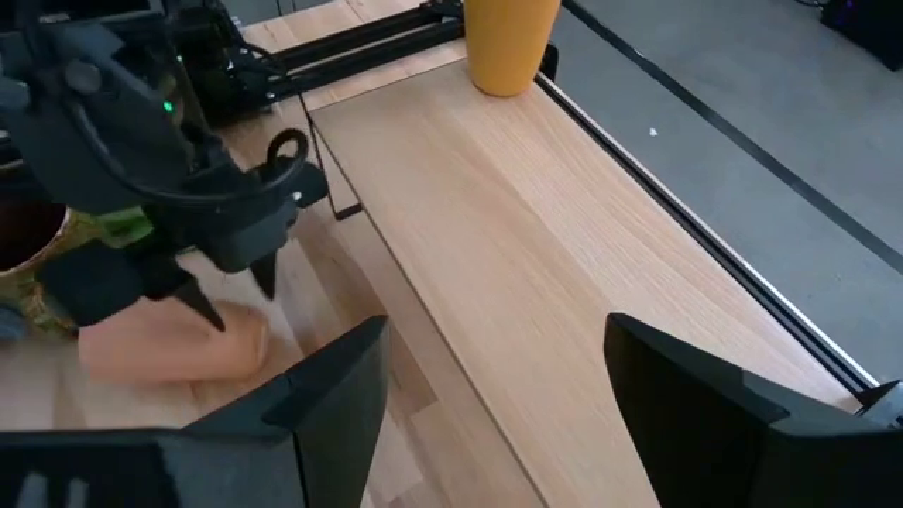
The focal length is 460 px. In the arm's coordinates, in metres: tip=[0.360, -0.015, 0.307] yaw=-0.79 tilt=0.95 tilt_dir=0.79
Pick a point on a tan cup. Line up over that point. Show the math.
Tan cup: pixel (505, 23)
Where the gripper would land: (481, 463)
Offset right in the picture ≈ 0.021 m
Offset up in the picture ≈ 0.314 m
Picture right, in the arm's axes = (cos(yaw), sin(yaw)) = (cos(-0.79), sin(-0.79)) = (0.704, -0.710)
Picture up, in the arm's axes = (-sin(yaw), cos(yaw)) = (0.710, 0.704)
Move = offset right × picture right + offset up × picture up = 0.021 × (0.704, -0.710) + 0.314 × (0.710, 0.704) = (0.238, 0.206) m
Target = tip + move = (0.360, -0.015) + (0.238, 0.206) = (0.598, 0.191) m
Length of the move = √(0.238² + 0.206²) = 0.315 m
Lined up before the move (within 0.02 m)? 0.315 ≥ 0.02, so no
